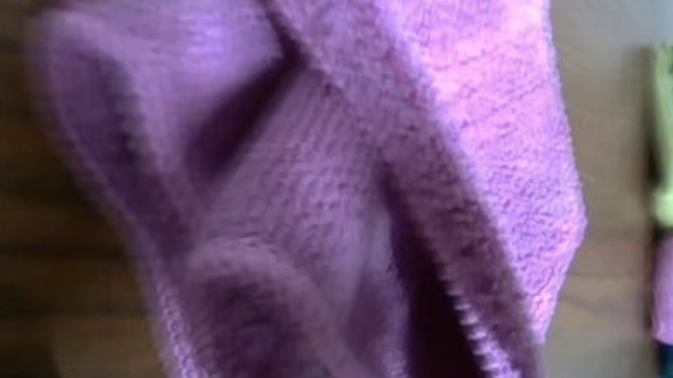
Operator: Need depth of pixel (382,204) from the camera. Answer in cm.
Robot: Its depth is about 9.3cm.
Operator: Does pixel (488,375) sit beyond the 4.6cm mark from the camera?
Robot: Yes
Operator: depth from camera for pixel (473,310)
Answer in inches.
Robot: It's 3.7in away.
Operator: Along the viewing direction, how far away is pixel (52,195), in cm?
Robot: Roughly 9.7cm from the viewpoint.
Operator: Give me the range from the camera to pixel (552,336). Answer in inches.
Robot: Close to 11.4in.
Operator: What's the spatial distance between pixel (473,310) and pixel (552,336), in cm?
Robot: Just about 22.5cm.
